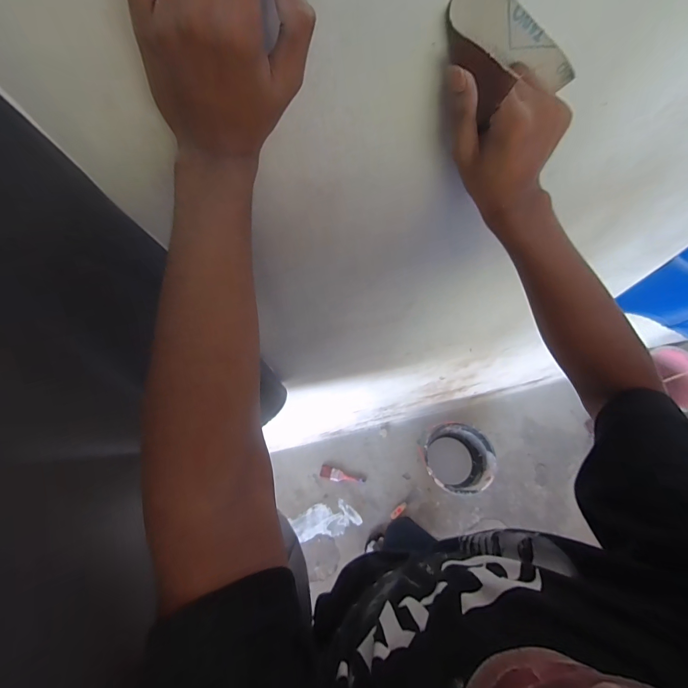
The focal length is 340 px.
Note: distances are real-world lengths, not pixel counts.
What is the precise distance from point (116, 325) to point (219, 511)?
0.286 meters

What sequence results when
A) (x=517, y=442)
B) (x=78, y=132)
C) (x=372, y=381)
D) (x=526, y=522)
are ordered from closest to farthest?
(x=78, y=132) → (x=372, y=381) → (x=526, y=522) → (x=517, y=442)

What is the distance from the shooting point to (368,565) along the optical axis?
23.65 inches

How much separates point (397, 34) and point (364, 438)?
1.482m

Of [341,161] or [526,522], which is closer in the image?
[341,161]

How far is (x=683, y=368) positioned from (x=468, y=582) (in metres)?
1.922

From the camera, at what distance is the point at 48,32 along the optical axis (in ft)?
0.701

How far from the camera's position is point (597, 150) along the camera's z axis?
0.422 m

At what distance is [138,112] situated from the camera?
26.1 centimetres

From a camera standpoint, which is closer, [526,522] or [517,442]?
[526,522]

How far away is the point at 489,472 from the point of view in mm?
1372

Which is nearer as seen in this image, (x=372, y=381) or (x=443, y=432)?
(x=372, y=381)

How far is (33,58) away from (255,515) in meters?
0.324

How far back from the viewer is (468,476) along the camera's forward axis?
147.8cm

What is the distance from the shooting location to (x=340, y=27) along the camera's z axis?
248 millimetres

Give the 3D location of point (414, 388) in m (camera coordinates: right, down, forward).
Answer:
(0.240, 0.150, 1.150)

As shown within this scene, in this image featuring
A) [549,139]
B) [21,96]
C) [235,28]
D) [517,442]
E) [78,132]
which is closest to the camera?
[235,28]

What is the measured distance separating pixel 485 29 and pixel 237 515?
0.388 metres

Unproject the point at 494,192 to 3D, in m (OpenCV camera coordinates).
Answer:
(0.143, -0.144, 0.323)

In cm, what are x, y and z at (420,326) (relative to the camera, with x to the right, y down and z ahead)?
(17.1, -3.9, 75.6)

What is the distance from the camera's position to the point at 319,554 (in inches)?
54.84

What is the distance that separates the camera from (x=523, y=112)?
0.266 meters

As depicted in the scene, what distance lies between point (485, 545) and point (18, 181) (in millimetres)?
614
